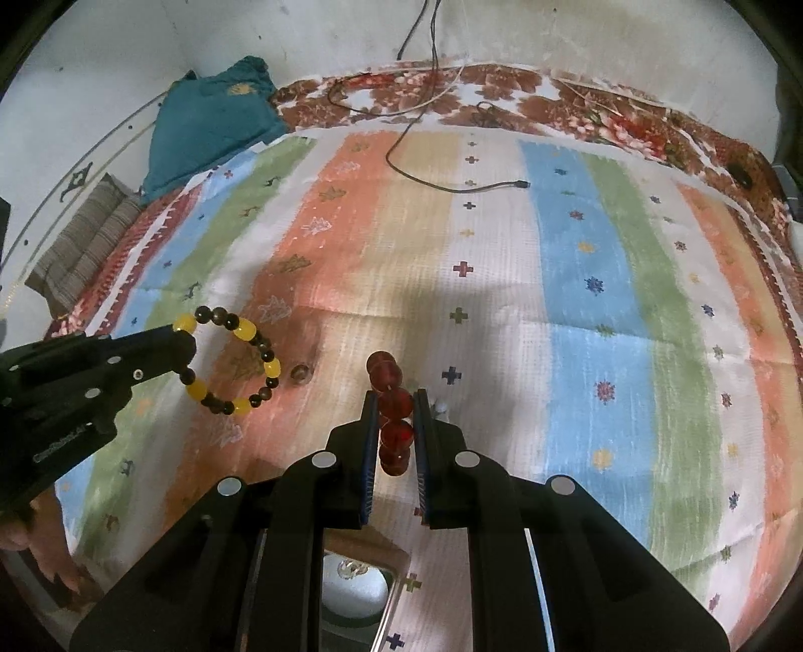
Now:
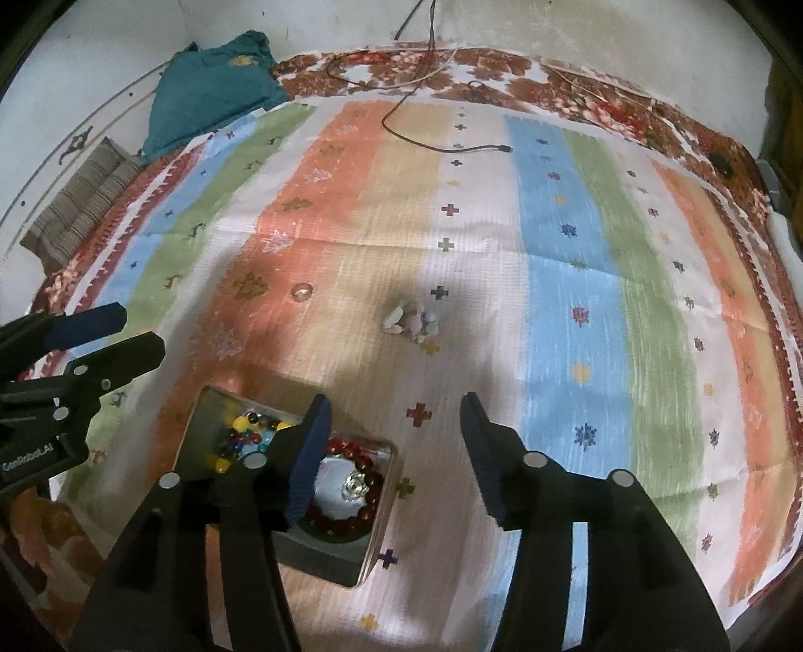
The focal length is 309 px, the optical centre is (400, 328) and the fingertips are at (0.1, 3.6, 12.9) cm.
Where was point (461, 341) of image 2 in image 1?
[475, 436]
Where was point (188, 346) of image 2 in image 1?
[188, 429]
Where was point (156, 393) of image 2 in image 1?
[161, 477]
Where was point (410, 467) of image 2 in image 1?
[417, 564]
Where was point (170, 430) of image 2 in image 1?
[179, 511]
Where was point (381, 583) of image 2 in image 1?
out of view
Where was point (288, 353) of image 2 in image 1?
[290, 446]
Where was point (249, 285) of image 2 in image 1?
[247, 362]
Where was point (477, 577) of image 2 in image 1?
out of view
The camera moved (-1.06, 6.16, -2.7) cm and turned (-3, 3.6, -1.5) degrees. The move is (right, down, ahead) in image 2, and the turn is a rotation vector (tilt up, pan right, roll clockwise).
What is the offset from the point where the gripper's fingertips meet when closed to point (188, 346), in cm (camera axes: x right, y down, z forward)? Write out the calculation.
In image 1: (188, 429)
Lens distortion: too large to triangulate
Depth by eye ≈ 25.9 cm
Right of the camera ≈ -21.5 cm
Down from the camera ≈ 1.8 cm
From the fingertips = (right, down, depth) - fingertips = (-21.5, 1.8, 25.9) - (0.1, 3.6, 12.9) = (-21.6, -1.8, 13.0) cm
Between the fingers? no
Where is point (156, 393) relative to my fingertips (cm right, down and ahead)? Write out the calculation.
In image 1: (161, 477)
Lens distortion: too large to triangulate
Depth by eye ≈ 23.4 cm
Right of the camera ≈ -24.6 cm
Down from the camera ≈ 6.6 cm
From the fingertips = (right, down, depth) - fingertips = (-24.6, 6.6, 23.4) - (0.1, 3.6, 12.9) = (-24.7, 3.0, 10.5) cm
Between the fingers? no
